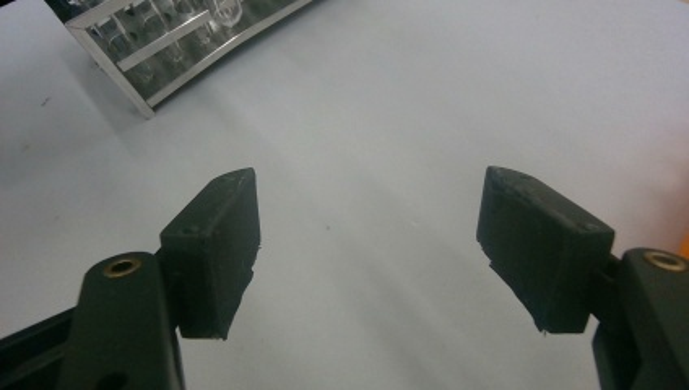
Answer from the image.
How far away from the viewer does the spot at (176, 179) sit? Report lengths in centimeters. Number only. 21.2
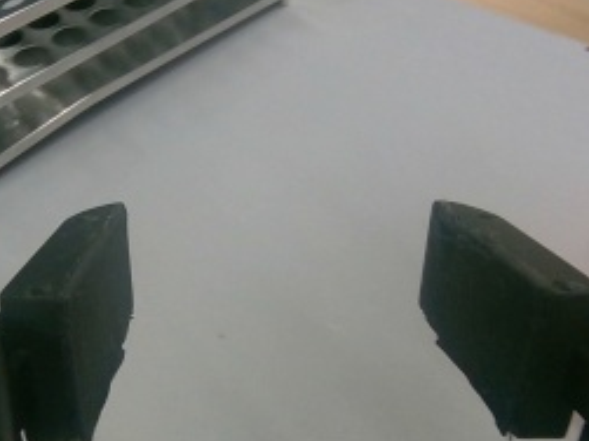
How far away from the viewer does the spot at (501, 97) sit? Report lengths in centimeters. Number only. 29.8
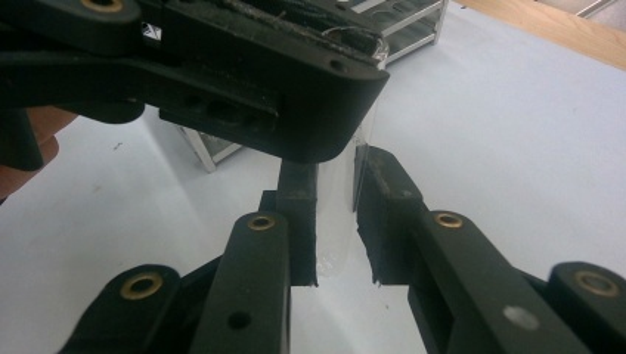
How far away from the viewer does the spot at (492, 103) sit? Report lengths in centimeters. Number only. 25.5
